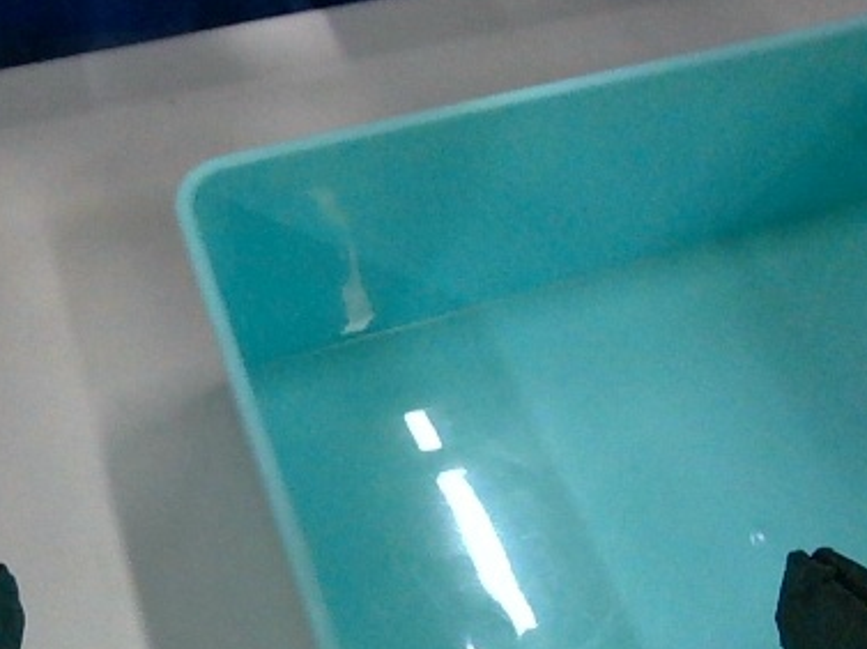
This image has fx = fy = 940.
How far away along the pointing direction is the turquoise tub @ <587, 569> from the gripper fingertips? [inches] 5.8 inches.
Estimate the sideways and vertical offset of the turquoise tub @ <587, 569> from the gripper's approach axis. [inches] Right 3.0 inches / down 5.1 inches.
